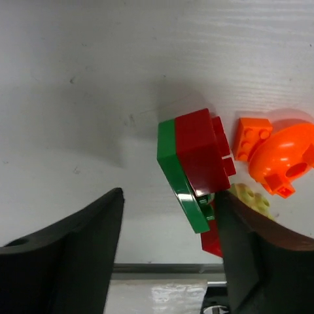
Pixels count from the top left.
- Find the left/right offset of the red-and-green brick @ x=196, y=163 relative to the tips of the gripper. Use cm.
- Right 1.4 cm
